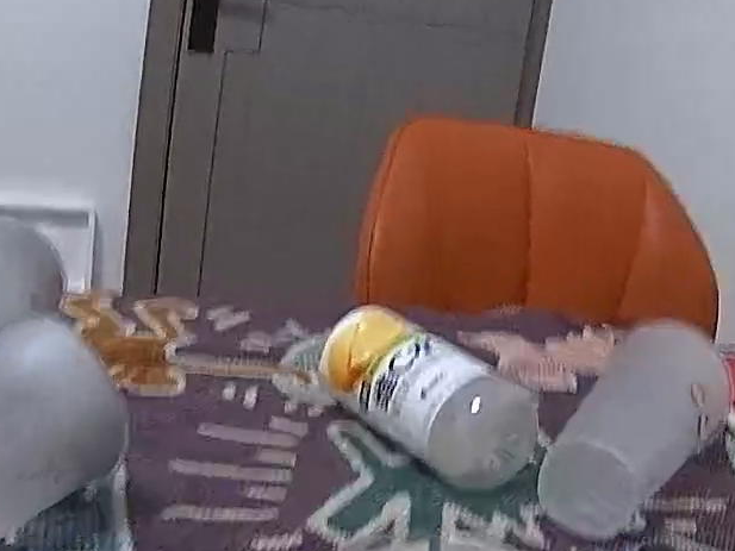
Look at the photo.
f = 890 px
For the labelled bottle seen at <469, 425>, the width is 0.061 m.
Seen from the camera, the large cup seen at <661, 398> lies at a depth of 0.458 m.
